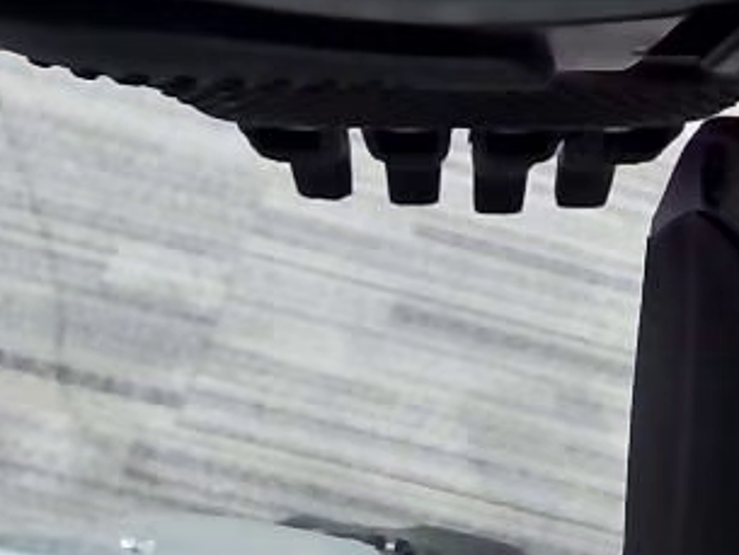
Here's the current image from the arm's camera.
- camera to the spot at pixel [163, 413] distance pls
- roughly 21.6 in
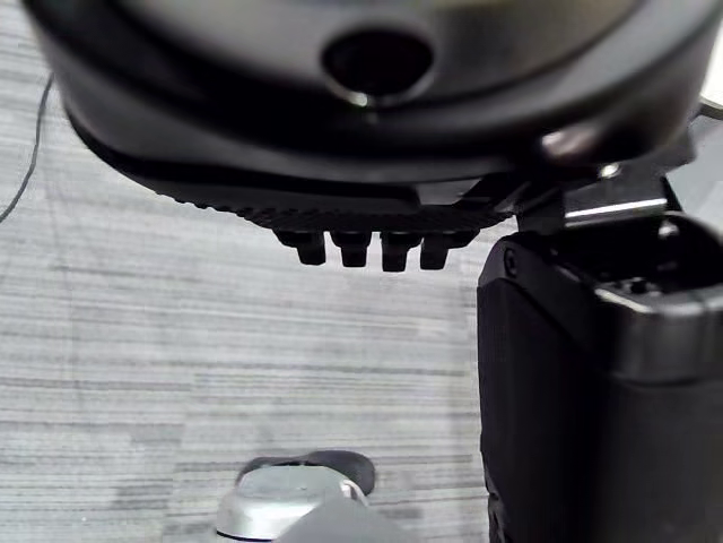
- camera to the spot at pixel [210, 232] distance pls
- roughly 24.5 in
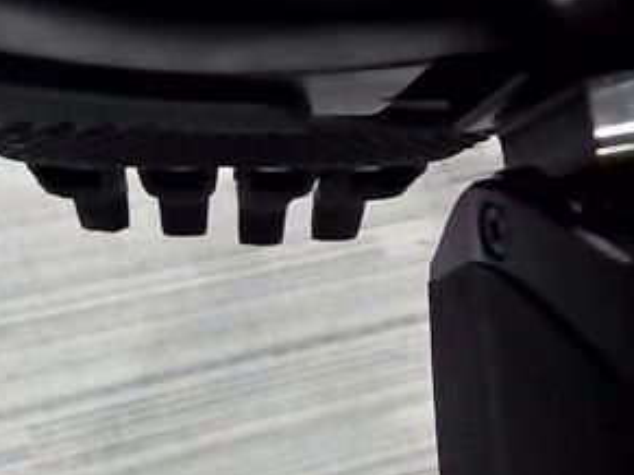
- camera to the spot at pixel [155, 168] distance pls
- roughly 3.7 in
